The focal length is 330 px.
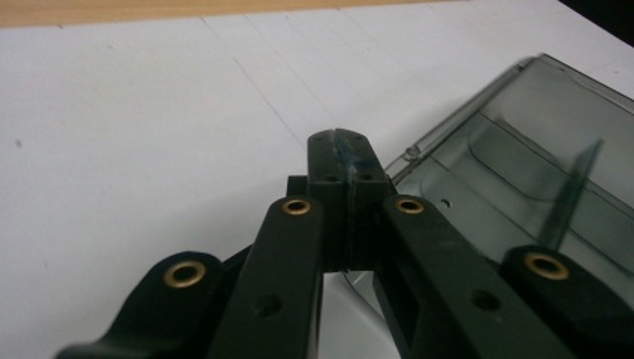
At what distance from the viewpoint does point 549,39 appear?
1.246ft

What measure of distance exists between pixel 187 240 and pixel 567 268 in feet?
0.384

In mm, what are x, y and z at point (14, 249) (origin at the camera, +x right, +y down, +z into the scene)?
(-102, 23, 108)

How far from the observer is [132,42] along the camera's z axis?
18.9 cm

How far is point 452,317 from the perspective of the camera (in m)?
0.048

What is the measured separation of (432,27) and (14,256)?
13.38 inches

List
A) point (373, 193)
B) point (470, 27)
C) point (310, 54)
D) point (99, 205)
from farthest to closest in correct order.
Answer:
1. point (470, 27)
2. point (310, 54)
3. point (99, 205)
4. point (373, 193)

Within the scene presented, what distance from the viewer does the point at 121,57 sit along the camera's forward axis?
179 millimetres

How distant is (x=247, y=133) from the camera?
0.167 m

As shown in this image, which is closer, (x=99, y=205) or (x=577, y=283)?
(x=577, y=283)

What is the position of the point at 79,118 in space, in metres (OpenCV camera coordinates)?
(-0.108, -0.028, 0.147)

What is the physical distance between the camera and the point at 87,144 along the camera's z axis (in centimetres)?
14.0

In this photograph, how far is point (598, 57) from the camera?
0.387m

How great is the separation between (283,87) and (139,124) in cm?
8.3

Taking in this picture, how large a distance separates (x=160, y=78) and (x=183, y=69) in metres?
0.015

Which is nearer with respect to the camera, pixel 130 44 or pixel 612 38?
pixel 130 44

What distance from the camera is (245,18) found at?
0.236 m

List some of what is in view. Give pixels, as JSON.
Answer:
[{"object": "box", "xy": [524, 172]}]
